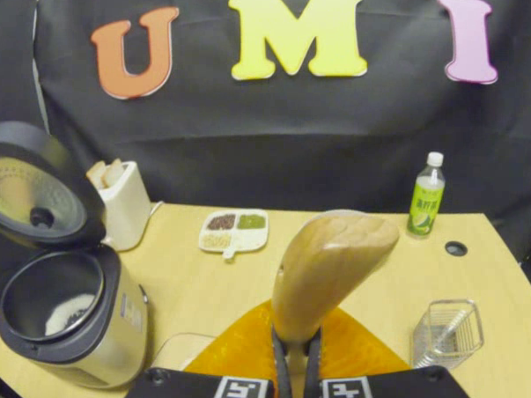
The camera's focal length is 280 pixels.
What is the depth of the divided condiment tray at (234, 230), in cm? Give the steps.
True size ≈ 16.4 cm
Opposite edges: (199, 235), (267, 235)
Apparent size = 267 - 199 = 68 px
Distance = focal length · true size / apparent size = 280 · 16.4 / 68 = 67.5 cm
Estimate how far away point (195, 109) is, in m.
0.77
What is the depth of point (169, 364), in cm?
34.1
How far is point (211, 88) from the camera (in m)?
0.74
